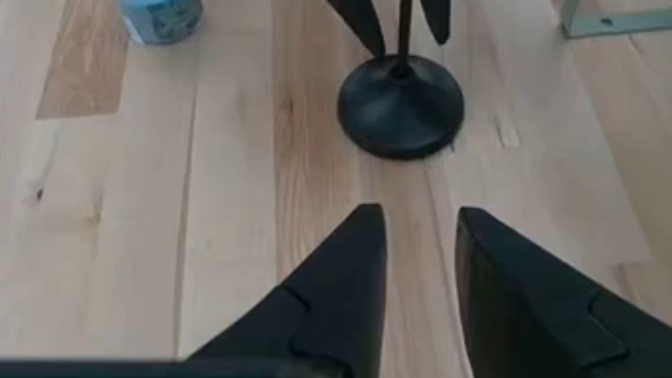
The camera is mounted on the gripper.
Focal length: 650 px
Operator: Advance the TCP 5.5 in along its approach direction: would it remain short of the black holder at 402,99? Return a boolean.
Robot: True
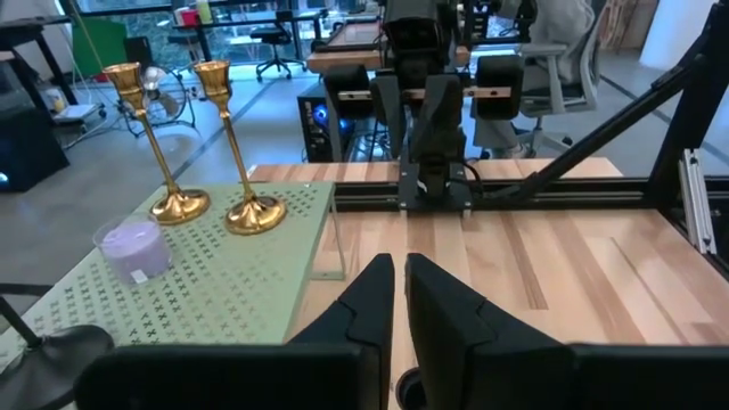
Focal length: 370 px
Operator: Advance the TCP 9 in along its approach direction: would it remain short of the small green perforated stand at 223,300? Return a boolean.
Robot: False
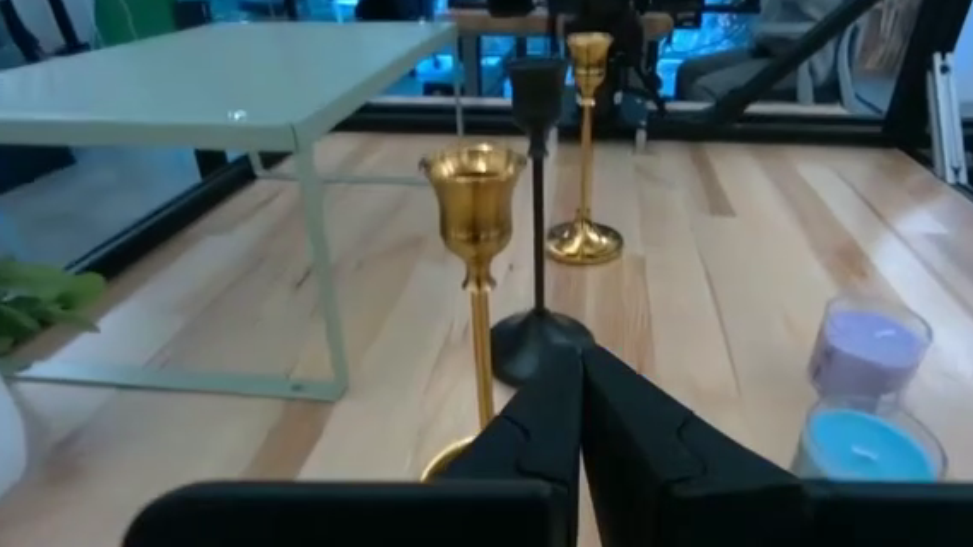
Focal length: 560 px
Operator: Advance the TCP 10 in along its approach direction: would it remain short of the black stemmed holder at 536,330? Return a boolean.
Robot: False
